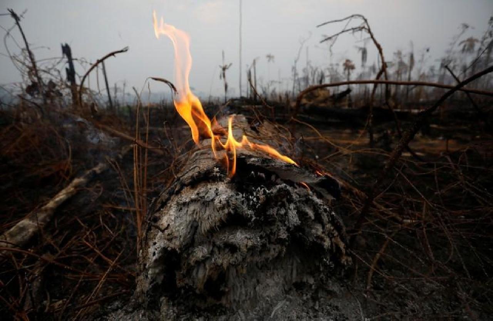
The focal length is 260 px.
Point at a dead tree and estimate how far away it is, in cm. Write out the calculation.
Pixel: (70, 72)
Endpoints: (65, 43), (76, 105)
Apparent size = √((76 − 65)² + (105 − 43)²) = 63 px
Real size ≈ 89.5 cm
Distance from the camera = focal length × real size ÷ apparent size = 260 × 89.5 ÷ 63 = 369.4 cm
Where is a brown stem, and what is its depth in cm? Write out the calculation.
Pixel: (30, 55)
Endpoints: (11, 9), (46, 103)
Apparent size = √((46 − 11)² + (103 − 9)²) = 100 px
Real size ≈ 95.6 cm
Distance from the camera = focal length × real size ÷ apparent size = 260 × 95.6 ÷ 100 = 248.6 cm
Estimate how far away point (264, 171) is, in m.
1.055
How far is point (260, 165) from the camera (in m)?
1.042
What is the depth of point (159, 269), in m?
0.985
